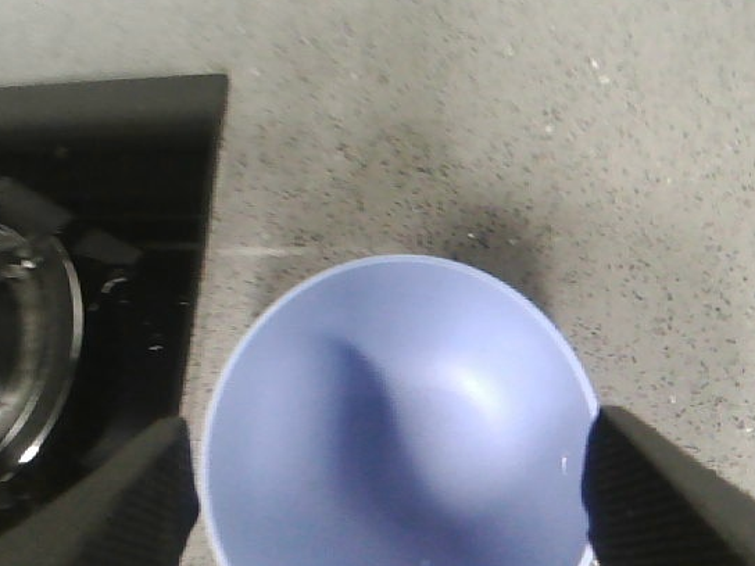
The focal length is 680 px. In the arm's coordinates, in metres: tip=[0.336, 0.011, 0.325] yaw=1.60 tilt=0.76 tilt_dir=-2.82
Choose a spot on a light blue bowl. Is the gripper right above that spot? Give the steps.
Light blue bowl: at (400, 416)
Spot straight below the gripper: (513, 499)
Gap right in the image ≈ -0.050 m
Gap up in the image ≈ 0.039 m
Image right, in the arm's axes = (cos(yaw), sin(yaw)) = (cos(1.60), sin(1.60)) = (-0.029, 1.000)
Image up, in the arm's axes = (-sin(yaw), cos(yaw)) = (-1.000, -0.029)
Move = gap right × image right + gap up × image up = -0.050 × (-0.029, 1.000) + 0.039 × (-1.000, -0.029) = (-0.038, -0.051) m
Goal = tip + move = (0.336, 0.011) + (-0.038, -0.051) = (0.298, -0.040) m
Distance to move = √((-0.038)² + (-0.051)²) = 0.064 m
Lined up (within 0.02 m)? 0.064 ≥ 0.02, so no
